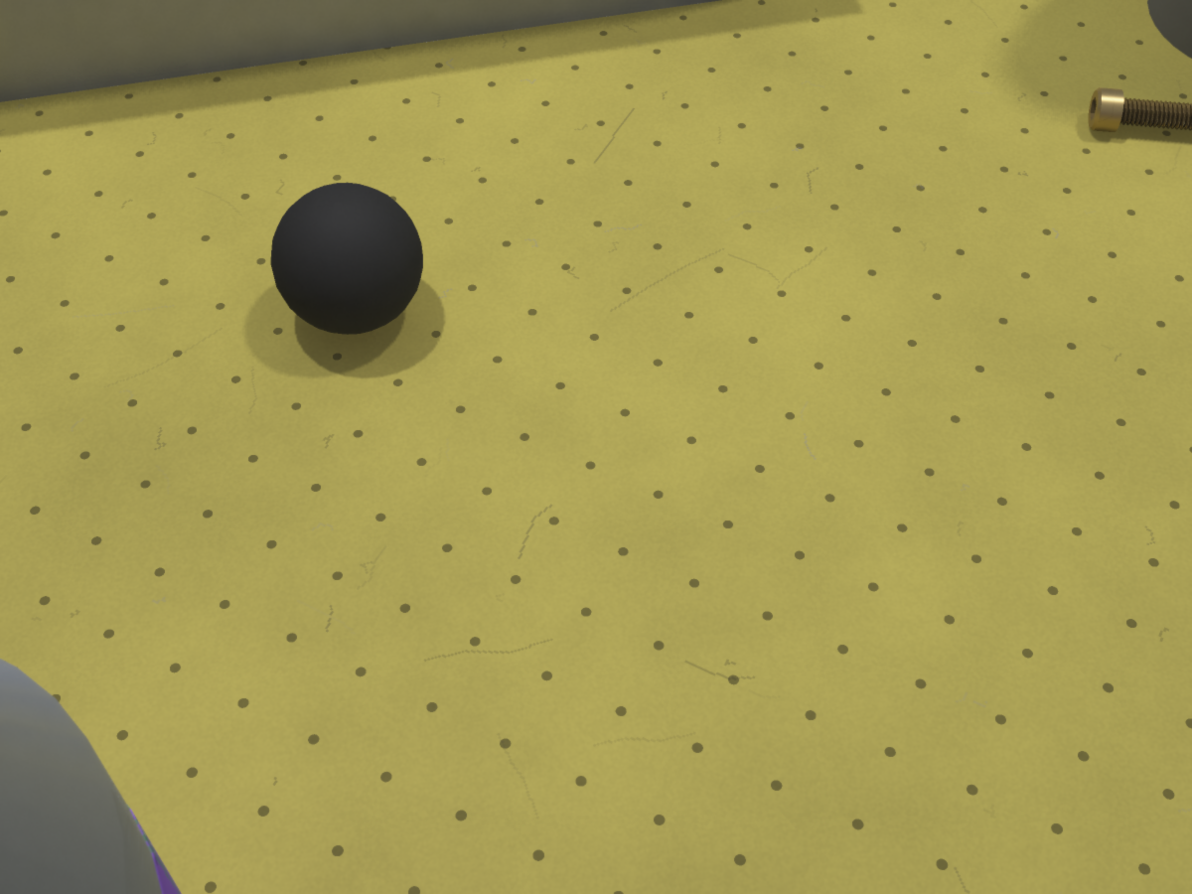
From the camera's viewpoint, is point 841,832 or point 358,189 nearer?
point 841,832

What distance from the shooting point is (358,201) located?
282 mm

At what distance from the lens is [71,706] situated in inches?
9.90

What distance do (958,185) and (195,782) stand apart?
0.650ft

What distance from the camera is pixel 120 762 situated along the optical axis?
246 millimetres

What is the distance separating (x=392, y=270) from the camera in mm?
283

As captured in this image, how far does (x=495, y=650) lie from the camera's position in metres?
0.258

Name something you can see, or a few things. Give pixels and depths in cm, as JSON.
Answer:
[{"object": "ball", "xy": [347, 258], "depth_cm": 27.8}]

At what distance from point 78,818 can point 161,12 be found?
0.823ft

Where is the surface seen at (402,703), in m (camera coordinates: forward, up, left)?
(0.252, -0.043, 0.032)

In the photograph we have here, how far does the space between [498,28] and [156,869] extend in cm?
25.7

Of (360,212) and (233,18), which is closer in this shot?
(360,212)

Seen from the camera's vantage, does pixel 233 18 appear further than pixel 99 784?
Yes

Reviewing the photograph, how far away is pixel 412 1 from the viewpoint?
34.5 cm

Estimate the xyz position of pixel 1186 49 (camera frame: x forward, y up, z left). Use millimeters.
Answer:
(351, 92, -137)

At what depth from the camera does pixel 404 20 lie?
34.8 centimetres

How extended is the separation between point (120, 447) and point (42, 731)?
0.166 metres

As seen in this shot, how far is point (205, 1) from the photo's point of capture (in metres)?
0.333
